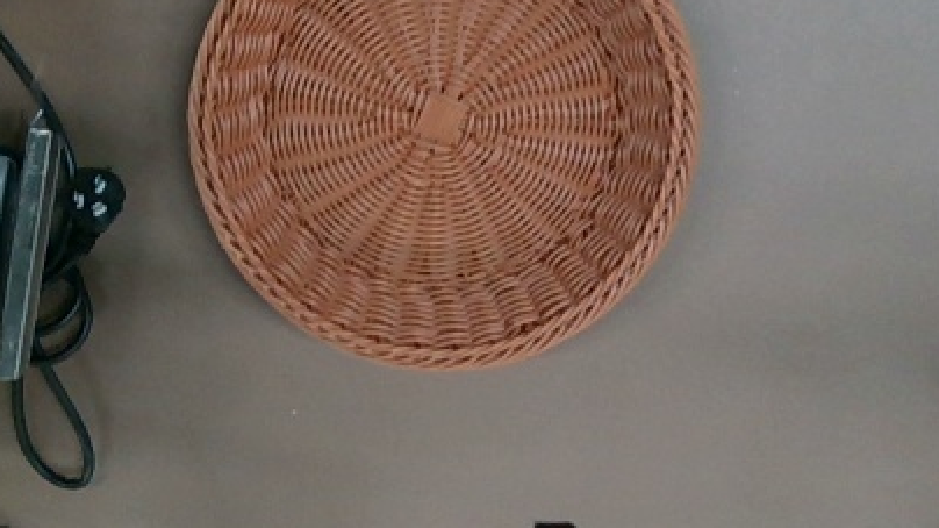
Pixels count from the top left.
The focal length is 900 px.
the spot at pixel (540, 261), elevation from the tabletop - 0.6 in
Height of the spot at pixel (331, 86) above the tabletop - 0.7 in
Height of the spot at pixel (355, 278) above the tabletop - 0.9 in
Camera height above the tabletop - 22.3 in
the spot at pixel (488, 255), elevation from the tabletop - 0.7 in
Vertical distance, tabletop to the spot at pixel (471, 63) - 0.7 in
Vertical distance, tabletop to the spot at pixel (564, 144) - 0.7 in
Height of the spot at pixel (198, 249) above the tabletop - 0.0 in
